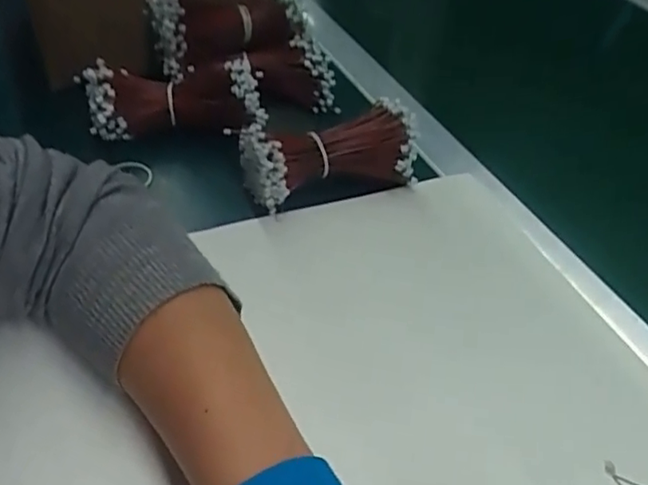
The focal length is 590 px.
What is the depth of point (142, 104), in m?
0.42
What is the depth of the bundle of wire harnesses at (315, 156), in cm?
41.9
